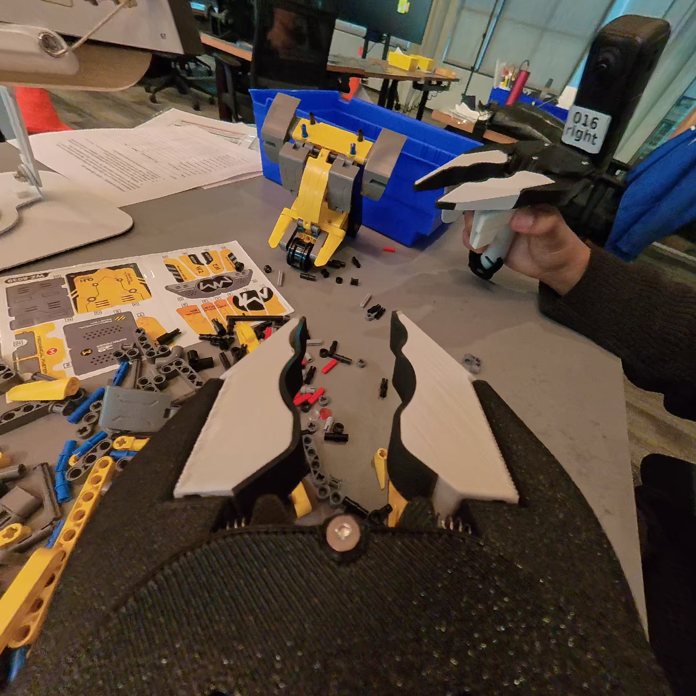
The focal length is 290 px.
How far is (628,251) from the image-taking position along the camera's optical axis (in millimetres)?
1382

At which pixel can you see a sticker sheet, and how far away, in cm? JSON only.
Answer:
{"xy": [132, 300], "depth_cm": 24.2}

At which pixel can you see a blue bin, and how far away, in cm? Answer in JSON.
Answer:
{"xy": [406, 169], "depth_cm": 33.3}

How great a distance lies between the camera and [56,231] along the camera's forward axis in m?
0.273

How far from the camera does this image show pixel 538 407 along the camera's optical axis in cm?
25.2

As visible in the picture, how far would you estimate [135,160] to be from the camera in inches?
15.85

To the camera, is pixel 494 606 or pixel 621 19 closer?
pixel 494 606

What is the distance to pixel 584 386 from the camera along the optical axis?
281 millimetres

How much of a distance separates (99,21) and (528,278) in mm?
491

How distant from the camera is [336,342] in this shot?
24.8 centimetres

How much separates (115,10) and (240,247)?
0.174 meters

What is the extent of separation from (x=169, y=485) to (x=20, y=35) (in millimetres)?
274

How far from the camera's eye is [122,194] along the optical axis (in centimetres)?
34.3

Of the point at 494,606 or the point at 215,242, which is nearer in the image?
the point at 494,606

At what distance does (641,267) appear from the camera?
0.311 meters

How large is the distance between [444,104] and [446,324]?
5.919m

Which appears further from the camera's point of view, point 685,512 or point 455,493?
point 685,512

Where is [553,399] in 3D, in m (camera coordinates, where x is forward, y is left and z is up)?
(0.261, -0.184, -0.046)

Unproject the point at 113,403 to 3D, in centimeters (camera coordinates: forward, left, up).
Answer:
(16.5, 13.2, -3.1)
